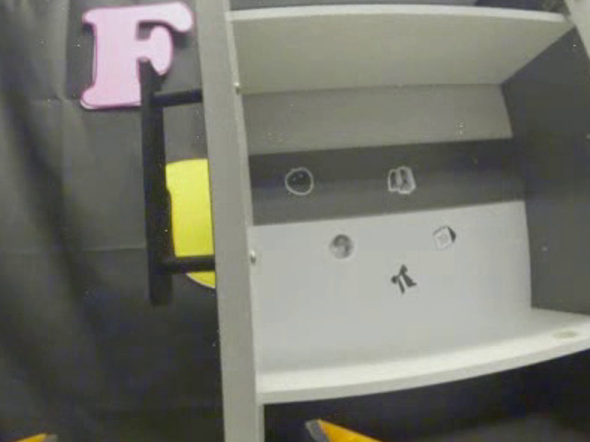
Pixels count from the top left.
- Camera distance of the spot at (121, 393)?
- 966 millimeters
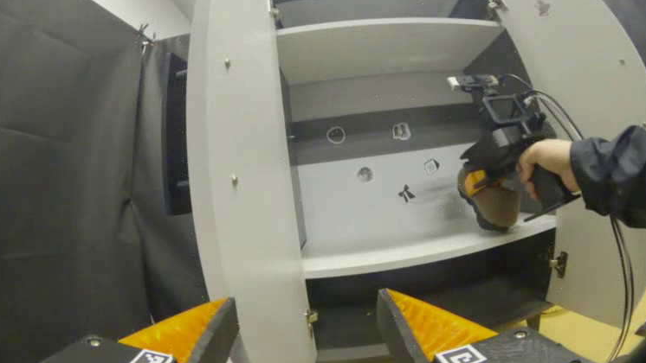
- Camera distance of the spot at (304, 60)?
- 566 millimeters
